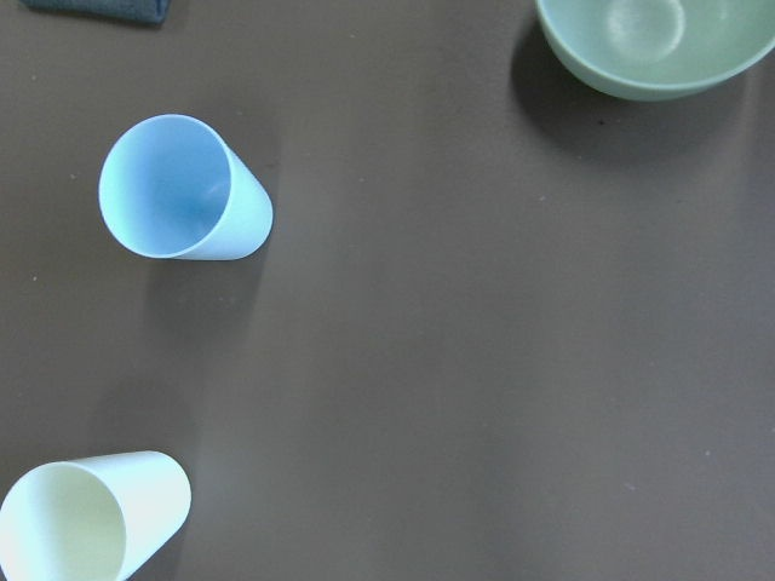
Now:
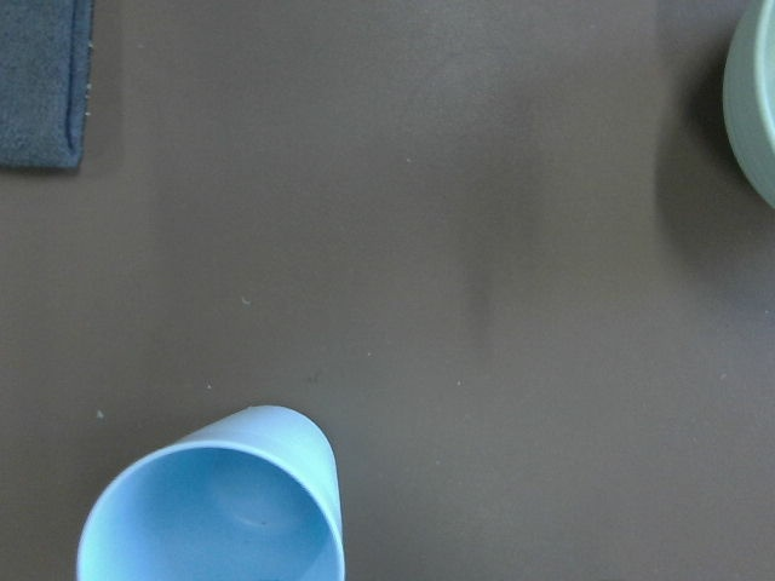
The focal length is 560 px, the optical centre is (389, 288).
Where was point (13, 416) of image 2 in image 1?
[92, 168]
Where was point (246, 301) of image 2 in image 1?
[239, 113]
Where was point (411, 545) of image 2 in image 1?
[312, 284]
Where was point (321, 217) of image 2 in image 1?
[294, 65]
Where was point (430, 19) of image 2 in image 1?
out of view
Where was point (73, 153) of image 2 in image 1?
[159, 14]
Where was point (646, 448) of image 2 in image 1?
[482, 240]
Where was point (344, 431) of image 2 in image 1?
[283, 202]
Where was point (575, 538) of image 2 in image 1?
[423, 296]
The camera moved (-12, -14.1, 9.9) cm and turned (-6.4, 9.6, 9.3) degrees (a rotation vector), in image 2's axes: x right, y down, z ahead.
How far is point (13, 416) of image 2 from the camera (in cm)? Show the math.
Match in image 1: (92, 168)
Lens distortion: small
Without the rotation = (92, 168) rotated by (6.4, -9.6, -9.3) degrees = (-76, 148)
Parallax in y = 148 - 416 = -268 px
Pixels from centre = 148 - 288 = -140 px
Depth = (focal length × move down - pixels from centre × move ahead) / parallax = (560 × (-14.1) - (-140) × 9.9) / (-268) = (-7896 - (-1386)) / (-268) = -6510 / (-268) = 24.3 cm
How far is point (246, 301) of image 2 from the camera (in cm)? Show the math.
Match in image 1: (239, 113)
Lens distortion: small
Without the rotation = (239, 113) rotated by (6.4, -9.6, -9.3) degrees = (88, 65)
Parallax in y = 65 - 301 = -236 px
Pixels from centre = 65 - 288 = -223 px
Depth = (focal length × move down - pixels from centre × move ahead) / parallax = (560 × (-14.1) - (-223) × 9.9) / (-236) = (-7896 - (-2207.7)) / (-236) = -5688.3 / (-236) = 24.1 cm
